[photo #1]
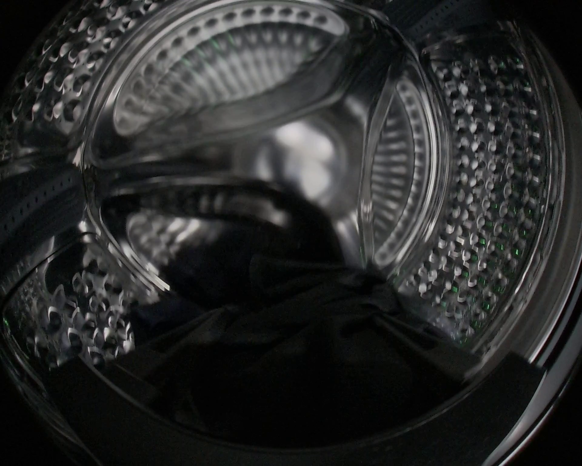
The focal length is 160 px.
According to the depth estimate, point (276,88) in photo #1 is 10 centimeters from the camera.
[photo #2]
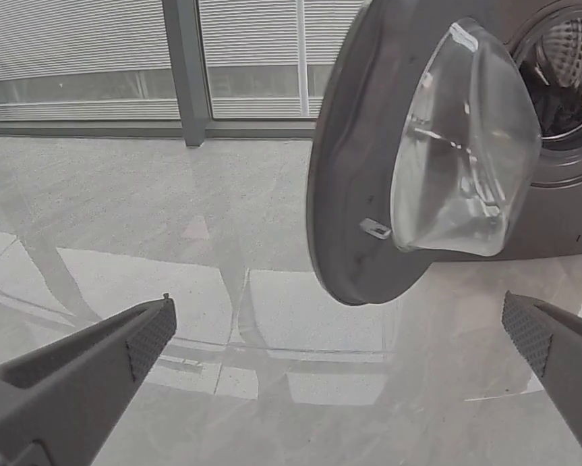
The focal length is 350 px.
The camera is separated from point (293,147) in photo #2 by 135 centimeters.
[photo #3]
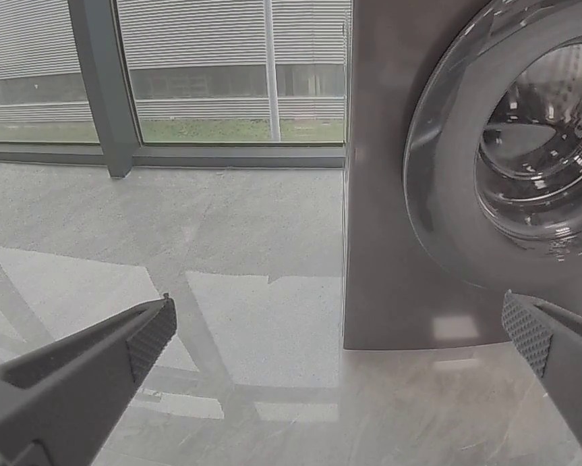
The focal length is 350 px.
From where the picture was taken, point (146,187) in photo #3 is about 118 centimeters away.
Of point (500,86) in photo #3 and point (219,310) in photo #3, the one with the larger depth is point (219,310) in photo #3.
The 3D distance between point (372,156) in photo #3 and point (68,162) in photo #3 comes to 137 centimeters.
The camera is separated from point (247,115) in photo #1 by 11 centimeters.
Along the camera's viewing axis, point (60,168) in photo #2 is 134 centimeters out.
